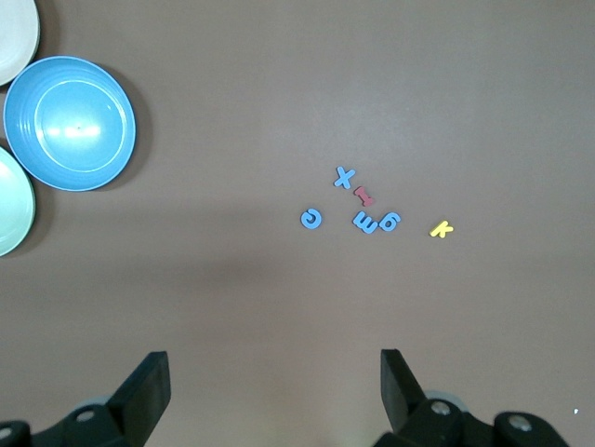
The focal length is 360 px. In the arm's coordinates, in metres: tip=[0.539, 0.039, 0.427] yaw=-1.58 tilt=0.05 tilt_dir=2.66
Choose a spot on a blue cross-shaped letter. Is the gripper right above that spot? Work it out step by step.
Blue cross-shaped letter: at (344, 176)
Going straight down, the gripper lands at: (296, 219)
Gap right in the picture ≈ 0.078 m
Gap up in the picture ≈ 0.069 m
Picture right, in the arm's axes = (cos(yaw), sin(yaw)) = (cos(-1.58), sin(-1.58)) = (-0.009, -1.000)
Picture up, in the arm's axes = (-sin(yaw), cos(yaw)) = (1.000, -0.009)
Move = gap right · picture right + gap up · picture up = 0.078 · (-0.009, -1.000) + 0.069 · (1.000, -0.009) = (0.068, -0.079) m
Goal = tip + move = (0.539, 0.039) + (0.068, -0.079) = (0.607, -0.040) m
Distance to move = √(0.068² + (-0.079)²) = 0.104 m
Lined up (within 0.02 m)? 0.104 ≥ 0.02, so no
